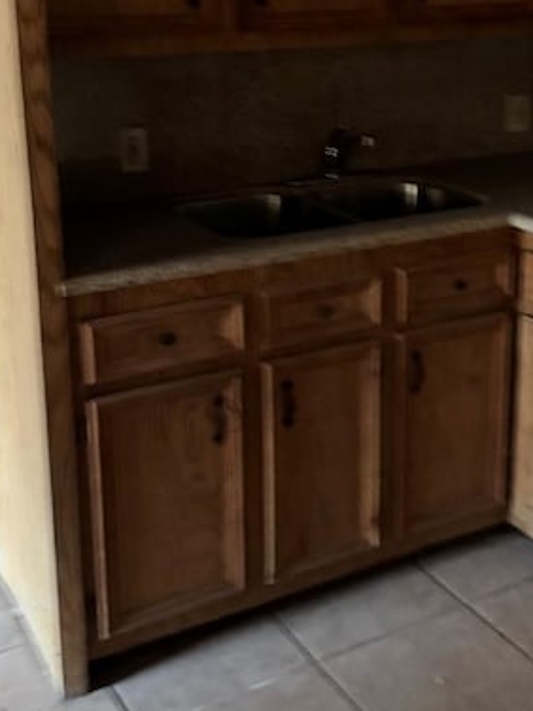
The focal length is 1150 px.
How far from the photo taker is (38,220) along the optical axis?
224cm

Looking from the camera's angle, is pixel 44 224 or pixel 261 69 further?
pixel 261 69

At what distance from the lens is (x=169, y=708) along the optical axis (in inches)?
99.7

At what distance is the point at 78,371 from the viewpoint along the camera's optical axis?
238 cm

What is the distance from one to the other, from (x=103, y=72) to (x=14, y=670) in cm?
137

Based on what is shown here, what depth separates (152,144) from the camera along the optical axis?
289 cm

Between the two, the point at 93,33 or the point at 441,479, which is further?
the point at 441,479

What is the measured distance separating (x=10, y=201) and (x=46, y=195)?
16cm

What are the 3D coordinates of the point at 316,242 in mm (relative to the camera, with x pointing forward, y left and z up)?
(2539, -110, 249)

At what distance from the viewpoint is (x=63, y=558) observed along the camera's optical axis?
248 cm

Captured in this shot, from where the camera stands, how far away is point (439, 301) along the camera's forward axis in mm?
2731

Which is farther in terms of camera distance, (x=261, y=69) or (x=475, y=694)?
(x=261, y=69)

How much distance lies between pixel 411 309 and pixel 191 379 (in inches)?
21.9

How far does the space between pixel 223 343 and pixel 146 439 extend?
0.84 ft

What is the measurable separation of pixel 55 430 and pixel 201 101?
0.98 metres

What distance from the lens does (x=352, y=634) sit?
8.97 feet

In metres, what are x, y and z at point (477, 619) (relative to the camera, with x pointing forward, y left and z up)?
(2.75, -0.50, -0.62)

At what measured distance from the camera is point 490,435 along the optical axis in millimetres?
2939

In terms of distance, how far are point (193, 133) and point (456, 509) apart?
3.83 ft

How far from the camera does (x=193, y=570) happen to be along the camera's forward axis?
265cm

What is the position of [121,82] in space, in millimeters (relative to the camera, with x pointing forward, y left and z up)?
(2814, 351, 666)
